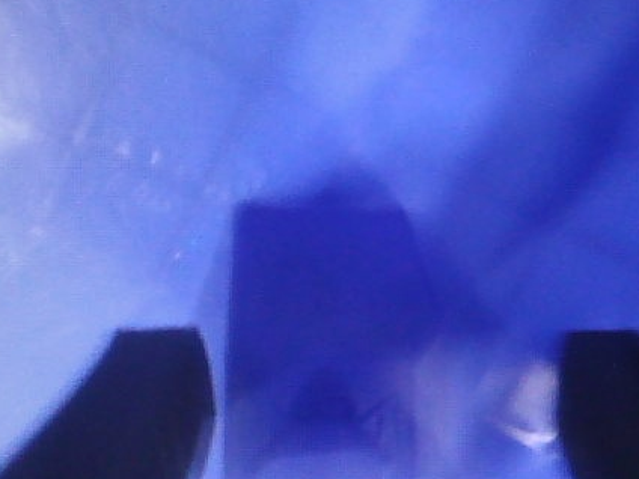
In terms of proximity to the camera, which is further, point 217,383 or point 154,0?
point 154,0

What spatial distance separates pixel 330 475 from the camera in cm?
11.5

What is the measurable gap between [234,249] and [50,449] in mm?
117

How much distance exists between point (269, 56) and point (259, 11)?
0.038ft

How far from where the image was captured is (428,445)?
171mm

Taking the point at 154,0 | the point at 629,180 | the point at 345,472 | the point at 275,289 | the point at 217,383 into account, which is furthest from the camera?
the point at 629,180

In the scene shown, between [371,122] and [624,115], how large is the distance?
0.07 metres

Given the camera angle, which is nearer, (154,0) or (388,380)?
(388,380)

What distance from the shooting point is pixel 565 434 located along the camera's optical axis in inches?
4.24

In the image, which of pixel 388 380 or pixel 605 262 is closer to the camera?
pixel 388 380

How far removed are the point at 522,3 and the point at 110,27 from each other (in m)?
0.11

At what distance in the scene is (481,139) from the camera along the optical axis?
7.98 inches

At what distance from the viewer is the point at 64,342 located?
0.688 feet

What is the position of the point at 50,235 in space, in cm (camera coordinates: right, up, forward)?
(-7.0, 0.1, 20.1)

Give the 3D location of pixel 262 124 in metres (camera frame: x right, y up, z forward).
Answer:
(-0.015, 0.031, 0.197)

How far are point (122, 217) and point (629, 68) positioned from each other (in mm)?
144

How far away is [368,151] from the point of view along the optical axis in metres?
0.20

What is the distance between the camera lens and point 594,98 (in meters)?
0.20

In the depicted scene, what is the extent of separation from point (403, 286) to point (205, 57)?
0.267 feet

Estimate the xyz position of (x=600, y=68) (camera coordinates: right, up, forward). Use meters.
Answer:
(0.078, 0.047, 0.200)

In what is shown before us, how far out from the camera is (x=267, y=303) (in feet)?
0.43

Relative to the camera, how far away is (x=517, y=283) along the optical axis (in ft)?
0.70

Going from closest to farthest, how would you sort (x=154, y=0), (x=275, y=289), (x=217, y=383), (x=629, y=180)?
(x=275, y=289)
(x=217, y=383)
(x=154, y=0)
(x=629, y=180)
